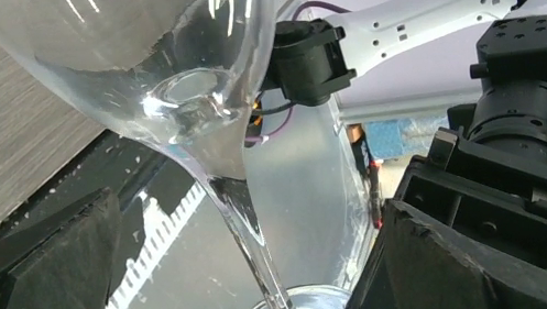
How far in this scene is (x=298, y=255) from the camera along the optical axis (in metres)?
0.718

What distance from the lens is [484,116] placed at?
26.8 cm

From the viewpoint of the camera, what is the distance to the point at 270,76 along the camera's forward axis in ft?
1.765

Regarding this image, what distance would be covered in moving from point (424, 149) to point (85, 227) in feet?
3.006

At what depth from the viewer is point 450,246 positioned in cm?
9.8

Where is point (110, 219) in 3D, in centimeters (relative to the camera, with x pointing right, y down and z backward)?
(-4.6, 1.8, -13.4)

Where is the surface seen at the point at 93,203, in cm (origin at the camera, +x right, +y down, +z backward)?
(-4.8, 1.3, -12.5)

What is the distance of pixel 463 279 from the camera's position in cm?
9.0

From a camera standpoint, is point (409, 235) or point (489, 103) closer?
point (409, 235)

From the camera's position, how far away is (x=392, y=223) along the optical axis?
0.136m

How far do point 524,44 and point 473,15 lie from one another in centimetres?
21.8

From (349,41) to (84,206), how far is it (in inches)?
16.06

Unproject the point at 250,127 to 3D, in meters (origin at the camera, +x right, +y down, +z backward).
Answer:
(-0.030, -0.036, -0.620)

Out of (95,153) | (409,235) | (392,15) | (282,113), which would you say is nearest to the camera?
(409,235)

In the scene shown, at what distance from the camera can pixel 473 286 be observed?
86 mm

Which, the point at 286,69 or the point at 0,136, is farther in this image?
the point at 286,69

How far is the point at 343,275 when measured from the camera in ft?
2.866

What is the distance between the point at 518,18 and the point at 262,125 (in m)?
0.374

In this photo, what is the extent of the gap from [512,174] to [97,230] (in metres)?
0.166

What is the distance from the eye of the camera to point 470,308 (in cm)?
8.7

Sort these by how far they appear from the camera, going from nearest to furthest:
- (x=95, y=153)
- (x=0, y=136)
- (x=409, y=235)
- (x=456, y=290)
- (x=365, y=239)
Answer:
(x=456, y=290)
(x=409, y=235)
(x=0, y=136)
(x=95, y=153)
(x=365, y=239)

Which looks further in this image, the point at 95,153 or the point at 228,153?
the point at 95,153

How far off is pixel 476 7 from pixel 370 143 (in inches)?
20.20
